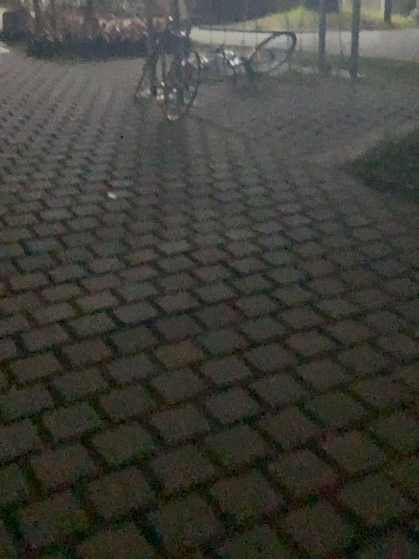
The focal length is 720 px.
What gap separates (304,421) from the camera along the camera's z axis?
243 cm

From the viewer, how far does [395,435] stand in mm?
2353

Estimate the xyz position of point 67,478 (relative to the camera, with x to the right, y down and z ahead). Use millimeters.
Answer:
(-416, 580, 2173)

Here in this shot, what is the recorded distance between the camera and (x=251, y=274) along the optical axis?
3508mm

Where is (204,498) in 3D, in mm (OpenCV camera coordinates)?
(-13, 618, 2093)

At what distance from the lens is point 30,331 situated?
301 cm

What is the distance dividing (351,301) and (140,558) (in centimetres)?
170

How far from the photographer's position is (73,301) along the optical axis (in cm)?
326

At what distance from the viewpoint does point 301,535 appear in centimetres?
196

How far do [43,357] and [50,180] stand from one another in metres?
2.28

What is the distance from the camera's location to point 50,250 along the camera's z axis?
3786mm

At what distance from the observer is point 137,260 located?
366 centimetres

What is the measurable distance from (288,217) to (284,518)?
2.44 meters

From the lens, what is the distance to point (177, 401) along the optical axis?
8.32ft

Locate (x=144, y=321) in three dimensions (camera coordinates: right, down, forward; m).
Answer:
(-0.28, 0.17, 3.07)
